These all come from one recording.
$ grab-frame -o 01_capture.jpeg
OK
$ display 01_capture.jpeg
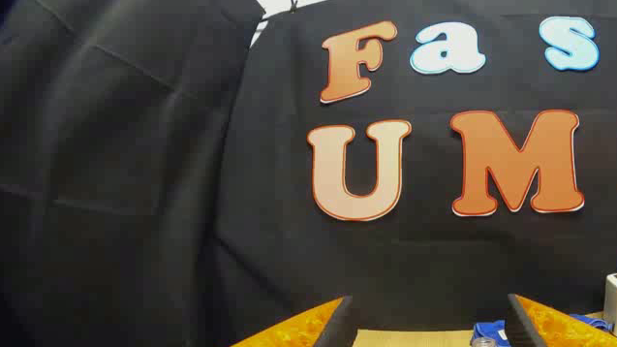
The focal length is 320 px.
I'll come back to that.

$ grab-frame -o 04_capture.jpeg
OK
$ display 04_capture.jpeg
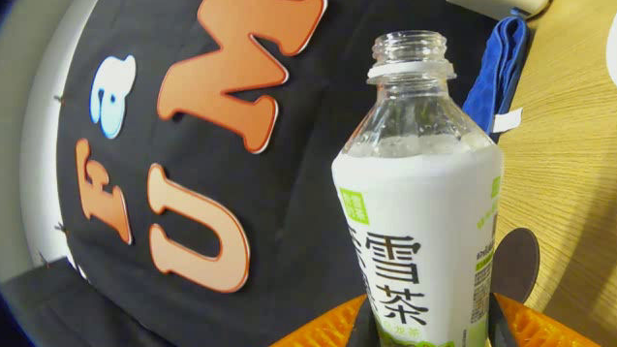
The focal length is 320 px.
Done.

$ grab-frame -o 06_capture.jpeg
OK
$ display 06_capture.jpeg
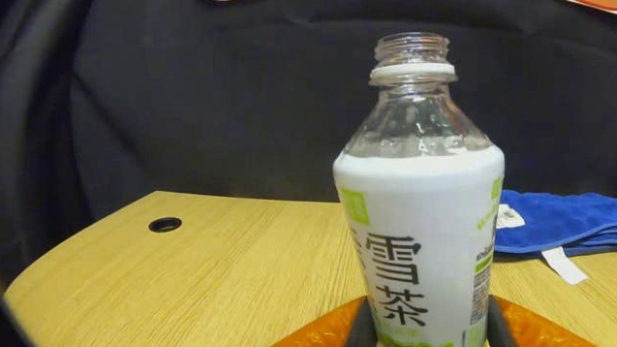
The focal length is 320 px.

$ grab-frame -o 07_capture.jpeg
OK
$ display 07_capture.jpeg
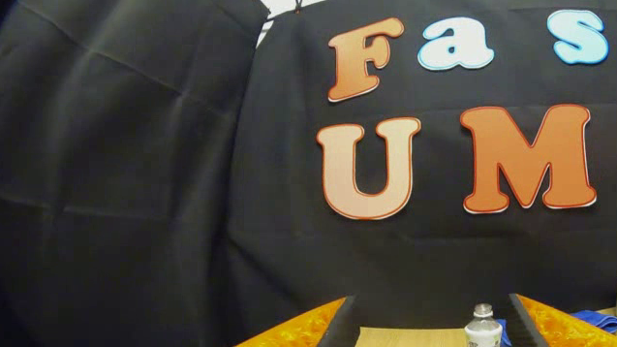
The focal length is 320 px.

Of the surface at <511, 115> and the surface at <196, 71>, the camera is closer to the surface at <511, 115>.
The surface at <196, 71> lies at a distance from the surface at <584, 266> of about 1282 millimeters.
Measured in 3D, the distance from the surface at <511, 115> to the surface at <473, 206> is 287 millimeters.
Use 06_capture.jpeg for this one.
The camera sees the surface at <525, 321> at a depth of 85 millimeters.
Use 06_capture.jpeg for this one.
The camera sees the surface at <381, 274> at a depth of 91 millimeters.
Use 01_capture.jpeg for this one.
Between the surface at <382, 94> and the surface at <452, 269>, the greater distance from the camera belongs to the surface at <382, 94>.
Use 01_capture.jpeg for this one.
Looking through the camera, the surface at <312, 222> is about 863 millimeters away.
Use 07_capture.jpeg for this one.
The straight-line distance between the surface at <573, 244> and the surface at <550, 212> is 118 millimeters.
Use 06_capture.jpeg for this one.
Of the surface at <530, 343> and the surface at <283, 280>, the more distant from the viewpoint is the surface at <283, 280>.
